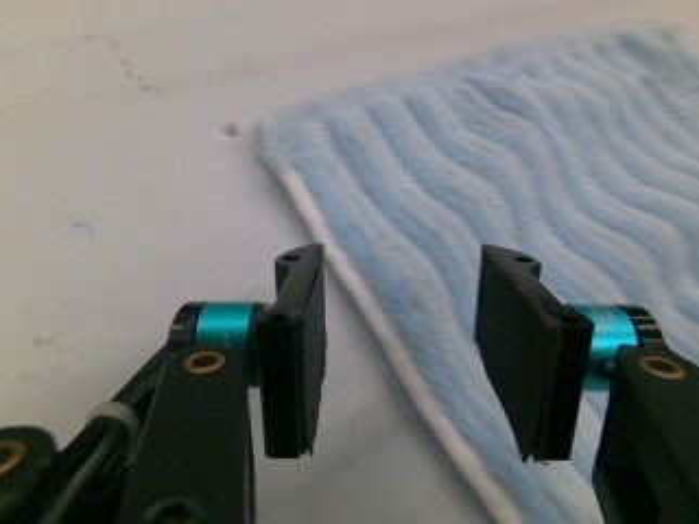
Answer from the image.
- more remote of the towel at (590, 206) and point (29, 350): towel at (590, 206)
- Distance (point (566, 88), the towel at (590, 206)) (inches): 2.9
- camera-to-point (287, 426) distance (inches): 3.0
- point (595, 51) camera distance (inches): 9.7
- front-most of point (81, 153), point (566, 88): point (81, 153)
